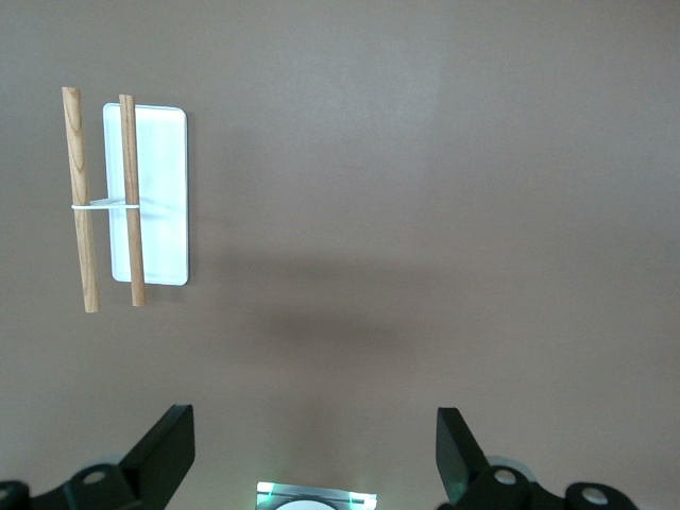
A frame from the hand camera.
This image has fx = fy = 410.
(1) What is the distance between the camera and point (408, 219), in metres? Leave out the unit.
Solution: 0.565
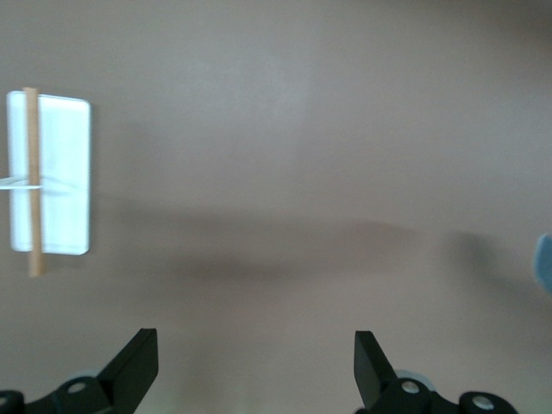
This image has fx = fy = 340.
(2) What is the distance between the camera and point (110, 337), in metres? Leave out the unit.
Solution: 0.571
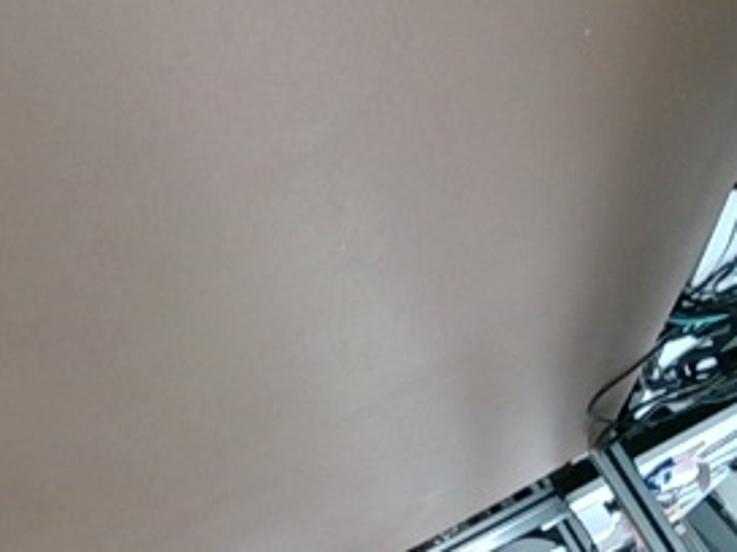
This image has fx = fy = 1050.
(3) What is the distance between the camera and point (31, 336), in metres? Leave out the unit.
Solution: 0.464
